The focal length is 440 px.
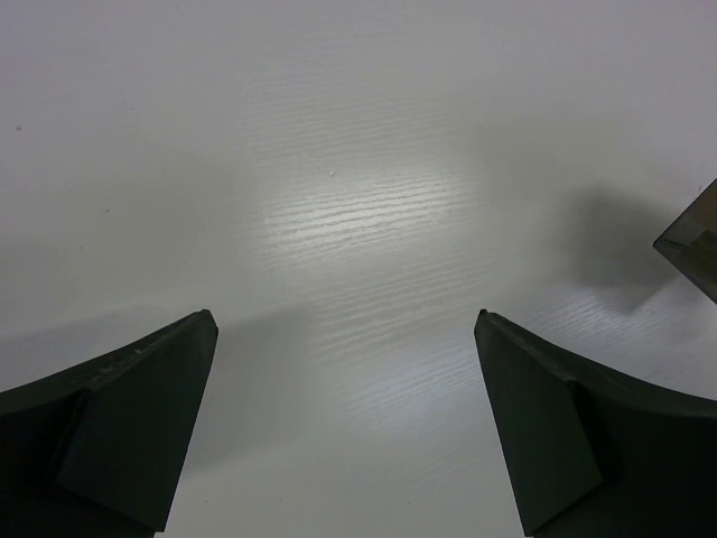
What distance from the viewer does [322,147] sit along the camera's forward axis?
0.249m

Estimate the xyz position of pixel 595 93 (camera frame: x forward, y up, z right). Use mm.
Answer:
(326, 132, 175)

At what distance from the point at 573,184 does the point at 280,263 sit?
0.222 meters

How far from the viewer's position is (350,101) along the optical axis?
255mm

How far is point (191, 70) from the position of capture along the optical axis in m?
0.223

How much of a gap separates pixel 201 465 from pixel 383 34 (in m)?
0.265

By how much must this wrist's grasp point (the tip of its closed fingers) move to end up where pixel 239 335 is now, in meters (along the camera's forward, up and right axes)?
(0.086, -0.017, -0.060)

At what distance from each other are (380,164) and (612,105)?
0.203 meters

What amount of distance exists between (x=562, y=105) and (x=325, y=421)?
0.893 ft

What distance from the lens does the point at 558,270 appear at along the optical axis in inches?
12.50

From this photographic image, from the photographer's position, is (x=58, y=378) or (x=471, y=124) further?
(x=471, y=124)

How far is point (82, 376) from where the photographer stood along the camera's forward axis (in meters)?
0.091

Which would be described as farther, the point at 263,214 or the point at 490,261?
the point at 490,261

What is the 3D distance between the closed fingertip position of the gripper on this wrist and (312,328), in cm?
10.5

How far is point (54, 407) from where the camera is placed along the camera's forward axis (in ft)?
0.244

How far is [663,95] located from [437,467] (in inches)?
13.45

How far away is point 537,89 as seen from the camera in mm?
306

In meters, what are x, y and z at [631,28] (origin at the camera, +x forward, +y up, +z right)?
(0.338, 0.187, 0.209)

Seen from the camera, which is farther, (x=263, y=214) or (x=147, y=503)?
(x=263, y=214)

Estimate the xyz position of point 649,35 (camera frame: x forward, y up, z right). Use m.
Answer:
(0.346, 0.186, 0.228)

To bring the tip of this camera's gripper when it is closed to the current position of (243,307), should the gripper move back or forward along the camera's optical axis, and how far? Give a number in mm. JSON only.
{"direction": "forward", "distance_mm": 87}

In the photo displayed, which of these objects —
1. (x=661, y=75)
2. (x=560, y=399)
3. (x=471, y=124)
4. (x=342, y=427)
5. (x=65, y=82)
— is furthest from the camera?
(x=661, y=75)

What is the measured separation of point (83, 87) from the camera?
206mm

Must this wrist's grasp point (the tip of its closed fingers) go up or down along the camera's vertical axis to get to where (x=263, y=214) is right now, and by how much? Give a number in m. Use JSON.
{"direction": "up", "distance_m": 0.048}

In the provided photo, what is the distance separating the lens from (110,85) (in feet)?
0.688

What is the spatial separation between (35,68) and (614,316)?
39.6 centimetres

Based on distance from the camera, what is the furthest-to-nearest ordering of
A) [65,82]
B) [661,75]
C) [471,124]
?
[661,75], [471,124], [65,82]
